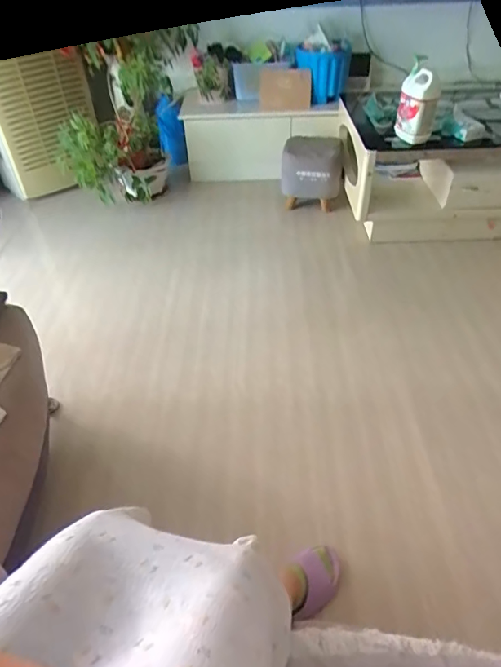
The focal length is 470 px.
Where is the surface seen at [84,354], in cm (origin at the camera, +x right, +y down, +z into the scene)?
(-53.5, 6.7, 150.0)

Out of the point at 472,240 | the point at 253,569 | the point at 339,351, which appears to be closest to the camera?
the point at 253,569

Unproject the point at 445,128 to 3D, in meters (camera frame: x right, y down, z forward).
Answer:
(0.690, -0.724, 1.642)

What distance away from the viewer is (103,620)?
1.617 ft

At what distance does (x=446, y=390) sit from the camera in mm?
1416

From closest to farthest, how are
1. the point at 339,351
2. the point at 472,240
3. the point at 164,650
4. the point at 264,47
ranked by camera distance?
1. the point at 164,650
2. the point at 339,351
3. the point at 472,240
4. the point at 264,47

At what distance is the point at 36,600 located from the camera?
0.481m

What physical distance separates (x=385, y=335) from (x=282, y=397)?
0.433 meters

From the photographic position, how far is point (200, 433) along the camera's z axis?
1.326 meters

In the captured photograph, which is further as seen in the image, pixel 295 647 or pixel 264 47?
pixel 264 47

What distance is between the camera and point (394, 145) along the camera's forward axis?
1628 mm

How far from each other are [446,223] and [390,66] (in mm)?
1167

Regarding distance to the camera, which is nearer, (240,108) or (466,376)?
(466,376)

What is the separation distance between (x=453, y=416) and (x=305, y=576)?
0.674m

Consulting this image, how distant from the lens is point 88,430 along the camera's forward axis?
1314 mm

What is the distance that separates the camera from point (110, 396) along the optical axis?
4.568 feet

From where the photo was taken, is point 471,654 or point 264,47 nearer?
point 471,654

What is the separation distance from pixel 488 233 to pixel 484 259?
0.385 feet

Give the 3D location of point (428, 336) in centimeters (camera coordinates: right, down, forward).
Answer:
(60.3, 1.0, 157.3)

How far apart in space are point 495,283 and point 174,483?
4.325 ft

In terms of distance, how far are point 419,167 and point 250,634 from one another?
1.832 metres

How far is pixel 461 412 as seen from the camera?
4.468 ft

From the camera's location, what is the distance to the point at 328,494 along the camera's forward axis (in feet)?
3.902
